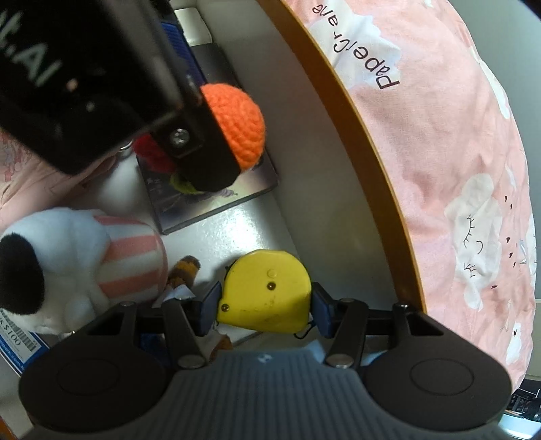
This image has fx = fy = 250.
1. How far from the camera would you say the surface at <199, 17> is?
Its depth is about 16.2 centimeters.
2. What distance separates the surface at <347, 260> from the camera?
I'd estimate 13.7 centimeters.
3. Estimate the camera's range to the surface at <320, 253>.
Its depth is about 16.1 centimeters.
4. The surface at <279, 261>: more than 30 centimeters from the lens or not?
no
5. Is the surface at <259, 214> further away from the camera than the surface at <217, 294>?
yes
